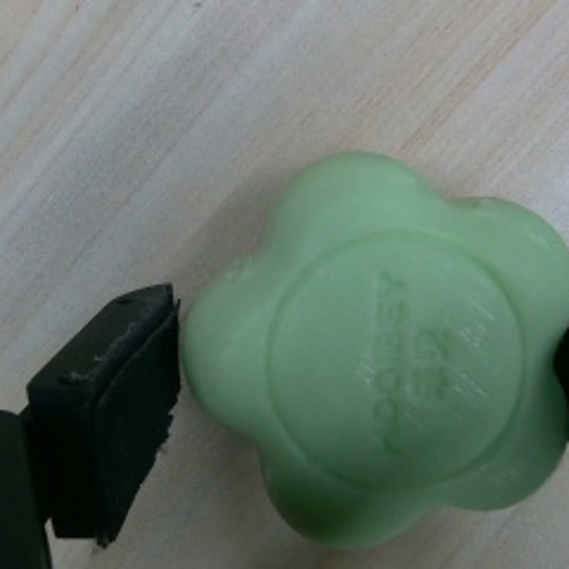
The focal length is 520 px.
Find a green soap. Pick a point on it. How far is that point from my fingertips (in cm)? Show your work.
Where the fingertips would meet: at (354, 319), depth ≈ 11.4 cm
Green soap: at (371, 337), depth ≈ 7.0 cm
Ahead = object depth − fingertip depth = 7.0 − 11.4 = -4.4 cm
Right of the fingertips ≈ -0.1 cm
Down from the fingertips ≈ 0.0 cm
Total distance = √(ahead² + right² + down²) = √((-4.4)² + (-0.1)² + 0.0²) = 4.4 cm
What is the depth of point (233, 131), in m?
0.108
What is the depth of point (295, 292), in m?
0.070
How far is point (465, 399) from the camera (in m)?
0.072
